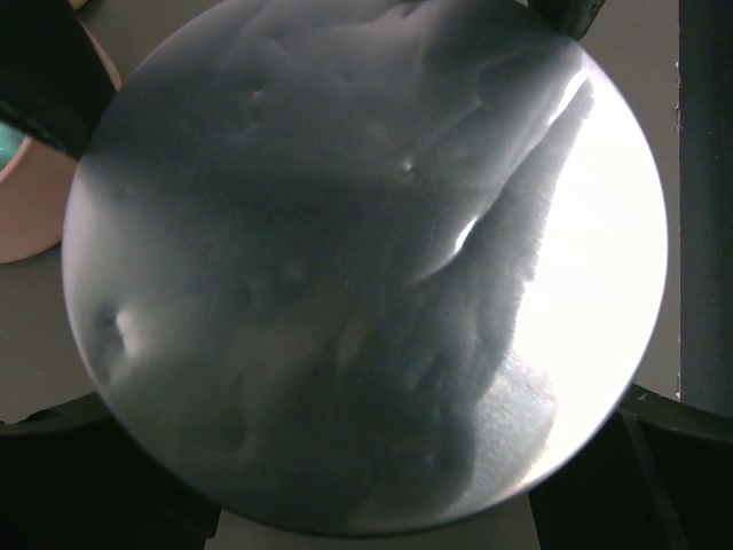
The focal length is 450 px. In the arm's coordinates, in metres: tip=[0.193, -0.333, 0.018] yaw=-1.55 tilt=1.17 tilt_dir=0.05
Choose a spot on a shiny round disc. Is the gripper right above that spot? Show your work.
Shiny round disc: at (364, 245)
Where the gripper would land: (375, 333)
Error right in the image ~ 0.005 m, after correcting for the viewing angle (in raw pixels, the point is left of the landing spot)
Error up in the image ~ -0.004 m
Image right, in the arm's axes = (cos(yaw), sin(yaw)) = (cos(-1.55), sin(-1.55)) = (0.021, -1.000)
Image up, in the arm's axes = (-sin(yaw), cos(yaw)) = (1.000, 0.021)
Move = error right * image right + error up * image up = 0.005 * (0.021, -1.000) + (-0.004) * (1.000, 0.021) = (-0.004, -0.005) m
New position = tip + move = (0.193, -0.333) + (-0.004, -0.005) = (0.189, -0.338) m
Length of the move = sqrt((-0.004)**2 + (-0.005)**2) = 0.006 m
Lined up (within 0.02 m)? 0.006 < 0.02, so yes
